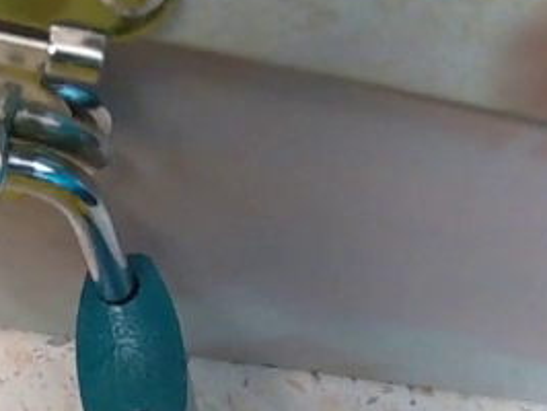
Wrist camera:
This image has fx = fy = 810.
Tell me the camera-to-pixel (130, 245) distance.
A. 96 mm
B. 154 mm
A
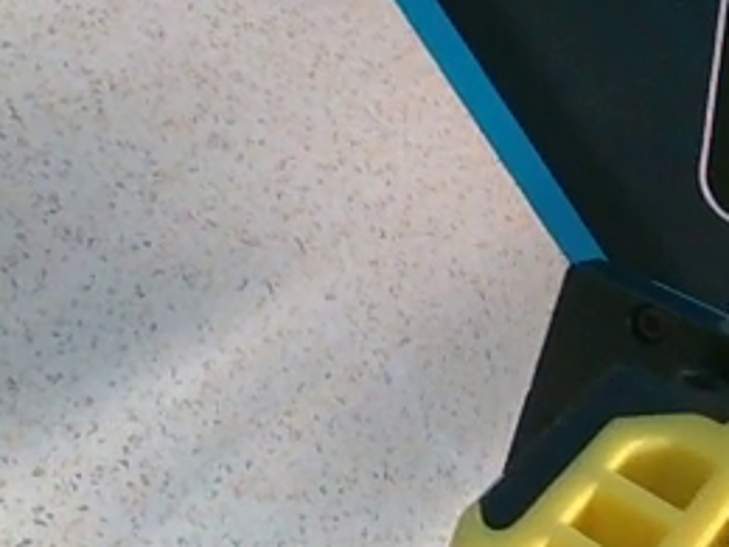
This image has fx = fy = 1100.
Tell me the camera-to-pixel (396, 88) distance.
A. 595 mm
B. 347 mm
A
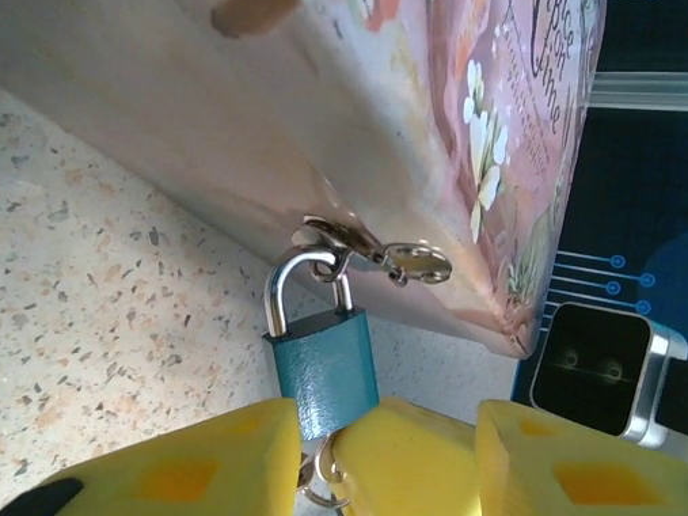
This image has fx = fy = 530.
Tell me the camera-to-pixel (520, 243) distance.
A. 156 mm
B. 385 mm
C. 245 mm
A
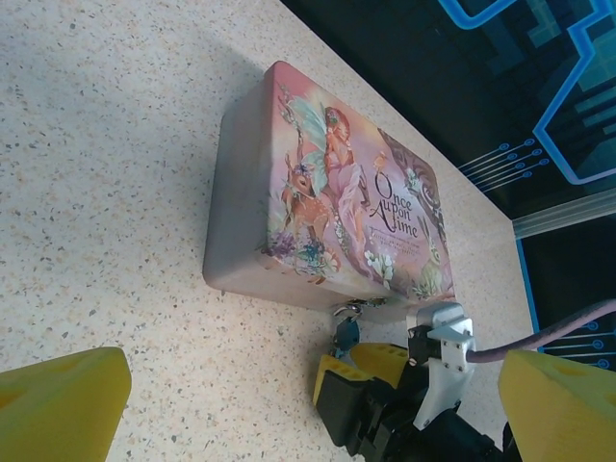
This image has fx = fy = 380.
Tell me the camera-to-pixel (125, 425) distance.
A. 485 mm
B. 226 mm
B
